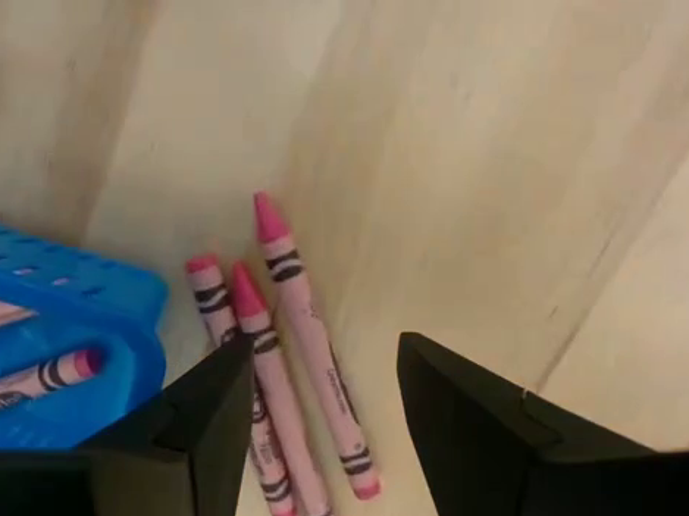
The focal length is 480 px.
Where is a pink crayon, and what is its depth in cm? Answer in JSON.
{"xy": [284, 263], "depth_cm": 12.6}
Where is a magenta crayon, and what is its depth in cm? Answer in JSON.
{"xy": [278, 390], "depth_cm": 13.0}
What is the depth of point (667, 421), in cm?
13.4
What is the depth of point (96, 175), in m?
0.126
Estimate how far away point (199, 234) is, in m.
0.129
